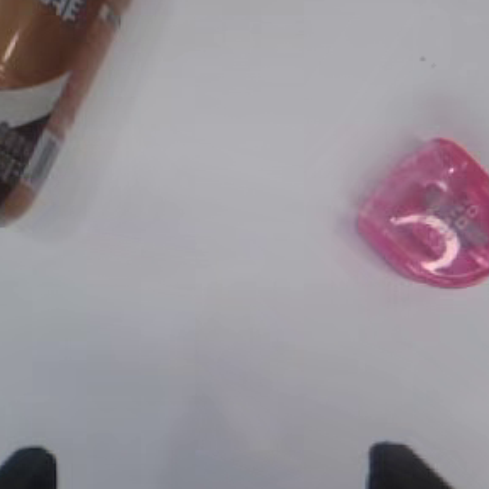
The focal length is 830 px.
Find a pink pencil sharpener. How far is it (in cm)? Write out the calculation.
Position in the image: (438, 219)
Edges: (396, 268), (488, 177)
Apparent span = √((488 - 396)² + (268 - 177)²) = 129 px
Real span ≈ 3.6 cm
Distance = focal length · real span / apparent span = 830 · 3.6 / 129 = 23.2 cm
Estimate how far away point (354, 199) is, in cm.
25.4
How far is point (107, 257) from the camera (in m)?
0.25
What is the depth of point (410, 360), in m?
0.26
